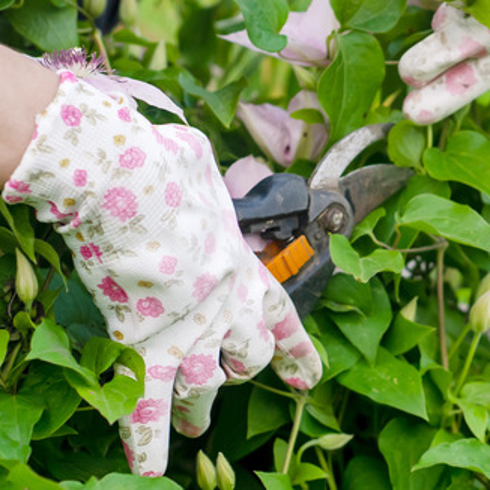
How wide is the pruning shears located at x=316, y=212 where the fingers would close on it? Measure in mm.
52 mm
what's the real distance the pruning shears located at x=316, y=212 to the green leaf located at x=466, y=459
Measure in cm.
15.0 cm
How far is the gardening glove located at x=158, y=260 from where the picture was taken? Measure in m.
0.708 m
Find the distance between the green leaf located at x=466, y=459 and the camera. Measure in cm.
76.4 cm
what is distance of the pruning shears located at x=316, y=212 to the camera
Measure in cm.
77.6 cm
